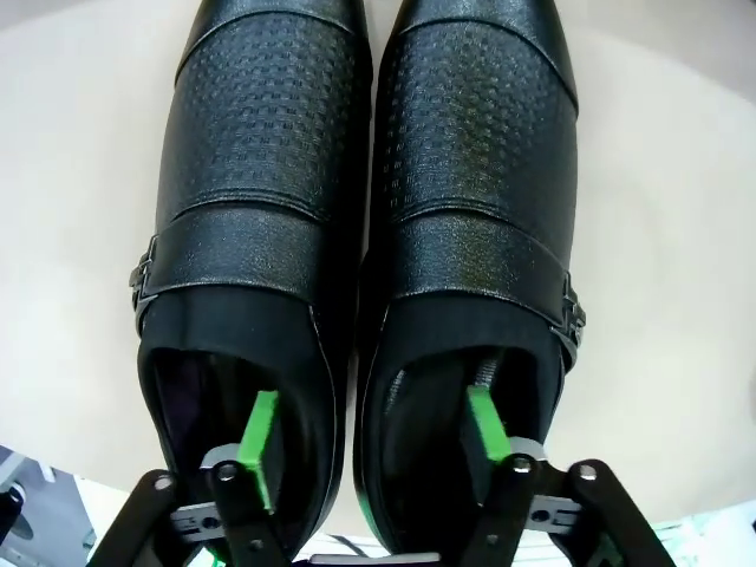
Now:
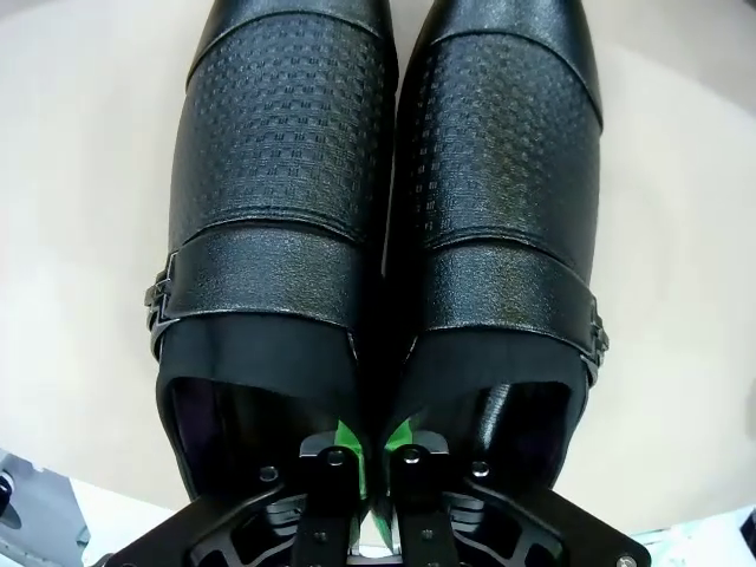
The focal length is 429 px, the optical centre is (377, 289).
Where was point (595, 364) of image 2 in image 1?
[571, 340]
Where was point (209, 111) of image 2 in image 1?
[192, 106]
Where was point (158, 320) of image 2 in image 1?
[140, 298]
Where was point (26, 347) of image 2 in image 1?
[30, 344]
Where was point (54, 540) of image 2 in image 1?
[67, 550]
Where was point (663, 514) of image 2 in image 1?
[668, 507]
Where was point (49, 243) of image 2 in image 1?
[50, 242]
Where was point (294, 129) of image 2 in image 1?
[264, 118]
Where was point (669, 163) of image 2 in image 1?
[652, 145]
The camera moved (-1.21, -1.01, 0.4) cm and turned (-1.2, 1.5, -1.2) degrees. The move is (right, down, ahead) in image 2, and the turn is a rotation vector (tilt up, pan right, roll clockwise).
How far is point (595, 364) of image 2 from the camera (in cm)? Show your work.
In image 1: (571, 340)
Lens distortion: too large to triangulate
Depth ≈ 11.6 cm
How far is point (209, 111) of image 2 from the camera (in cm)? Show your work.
In image 1: (192, 106)
Lens distortion: too large to triangulate
Depth ≈ 12.1 cm
